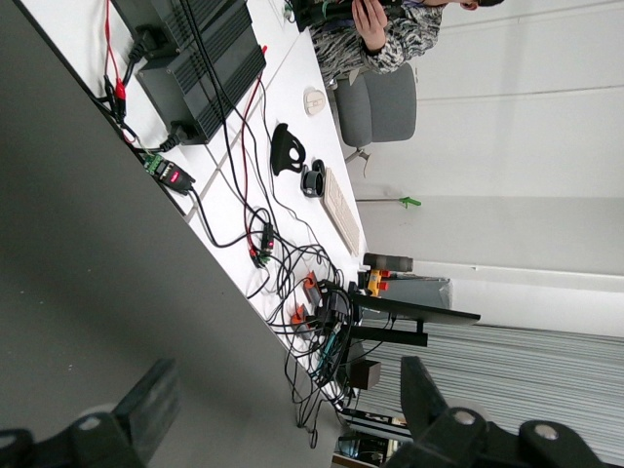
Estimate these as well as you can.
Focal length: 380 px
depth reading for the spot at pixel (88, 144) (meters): 0.43
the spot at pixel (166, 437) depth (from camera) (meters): 0.57
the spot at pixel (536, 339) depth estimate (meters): 2.45
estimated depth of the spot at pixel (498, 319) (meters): 2.53
